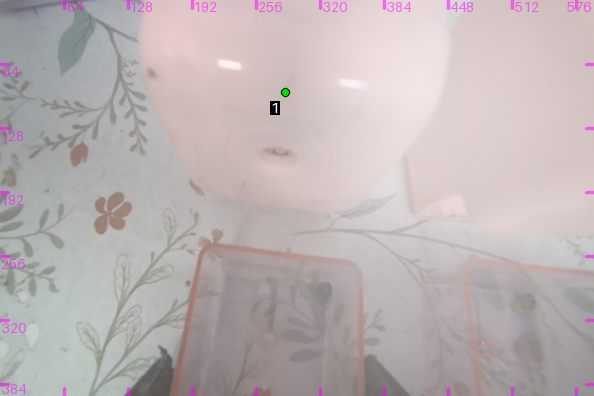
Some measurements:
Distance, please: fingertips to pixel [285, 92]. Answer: approx 8.7 centimeters
